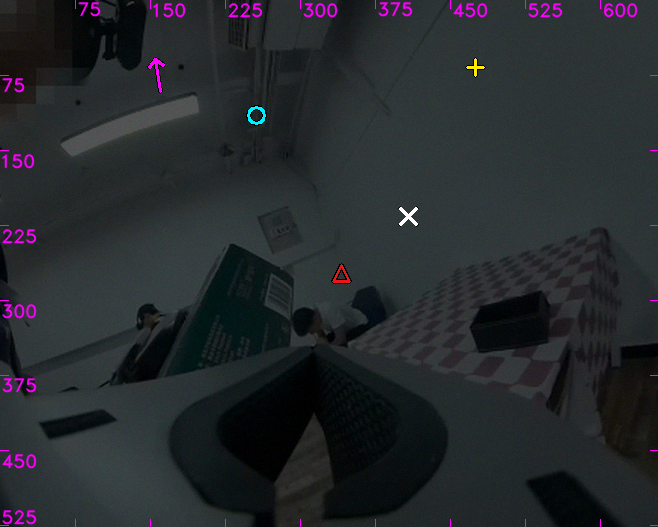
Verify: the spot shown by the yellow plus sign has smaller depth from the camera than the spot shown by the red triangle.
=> yes
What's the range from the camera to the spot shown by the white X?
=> ~179 cm
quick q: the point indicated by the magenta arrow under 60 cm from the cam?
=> no
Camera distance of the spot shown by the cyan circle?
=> ~215 cm
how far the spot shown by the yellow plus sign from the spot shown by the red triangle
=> ~264 cm
